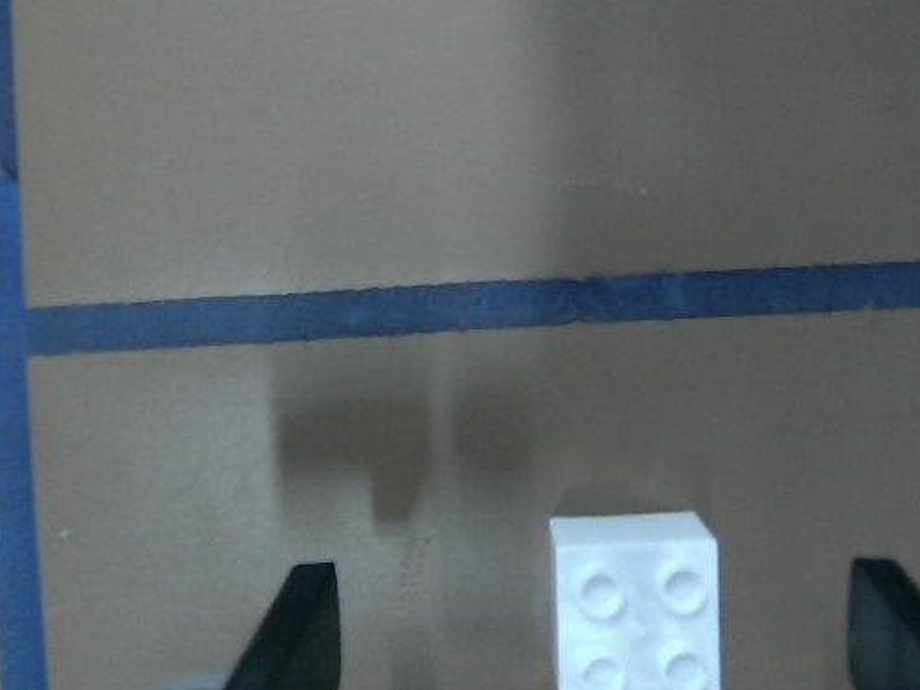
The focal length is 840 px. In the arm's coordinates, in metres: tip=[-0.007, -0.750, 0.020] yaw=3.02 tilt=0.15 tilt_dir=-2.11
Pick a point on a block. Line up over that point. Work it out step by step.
Block: at (634, 578)
Going straight down, the gripper lands at: (594, 560)
Error right in the image ≈ 0.009 m
Error up in the image ≈ -0.004 m
Image right, in the arm's axes = (cos(yaw), sin(yaw)) = (cos(3.02), sin(3.02)) = (-0.993, 0.121)
Image up, in the arm's axes = (-sin(yaw), cos(yaw)) = (-0.121, -0.993)
Move = error right · image right + error up · image up = 0.009 · (-0.993, 0.121) + (-0.004) · (-0.121, -0.993) = (-0.008, 0.005) m
Target = tip + move = (-0.007, -0.750) + (-0.008, 0.005) = (-0.015, -0.745) m
Length of the move = √((-0.008)² + 0.005²) = 0.009 m
Lined up before moving (within 0.02 m)? 0.009 < 0.02, so yes
